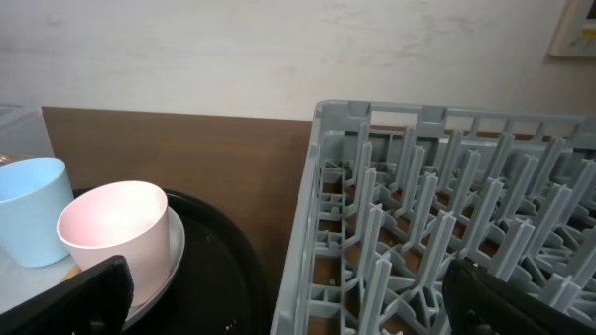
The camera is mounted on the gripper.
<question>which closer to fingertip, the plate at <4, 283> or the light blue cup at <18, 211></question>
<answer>The light blue cup.</answer>
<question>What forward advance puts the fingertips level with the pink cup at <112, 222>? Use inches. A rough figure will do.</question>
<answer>Around 6 inches.</answer>
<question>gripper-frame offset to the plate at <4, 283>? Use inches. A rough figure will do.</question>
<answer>Left: 10 inches, down: 6 inches, forward: 5 inches.</answer>
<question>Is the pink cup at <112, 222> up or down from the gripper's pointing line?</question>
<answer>Down.</answer>
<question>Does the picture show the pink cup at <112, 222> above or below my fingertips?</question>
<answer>Above.</answer>
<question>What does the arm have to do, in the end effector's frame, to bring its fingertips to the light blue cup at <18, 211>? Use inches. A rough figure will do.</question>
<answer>Left: 8 inches, down: 3 inches, forward: 6 inches.</answer>
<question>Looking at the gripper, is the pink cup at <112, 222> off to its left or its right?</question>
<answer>Left.</answer>
